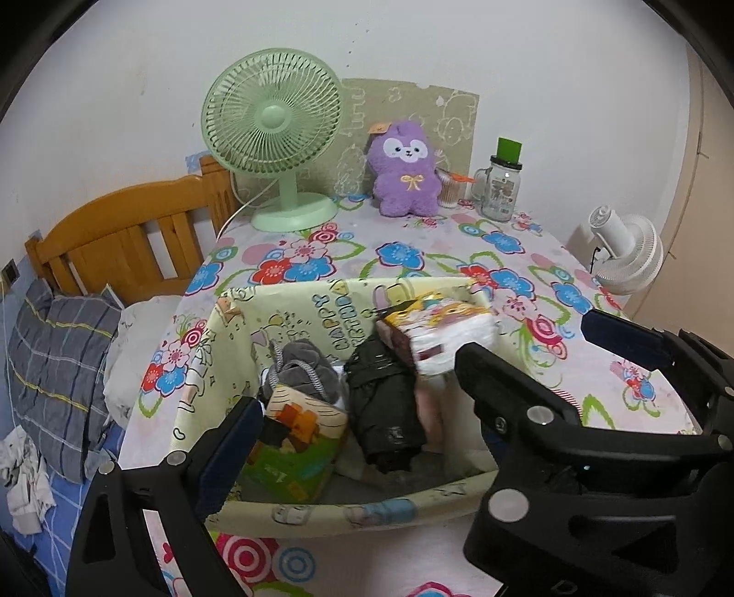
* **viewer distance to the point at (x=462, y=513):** 10.0 cm.
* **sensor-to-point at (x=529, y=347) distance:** 28.7 cm.
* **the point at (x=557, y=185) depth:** 62.5 cm.
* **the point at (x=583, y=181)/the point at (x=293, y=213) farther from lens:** The point at (x=583, y=181).
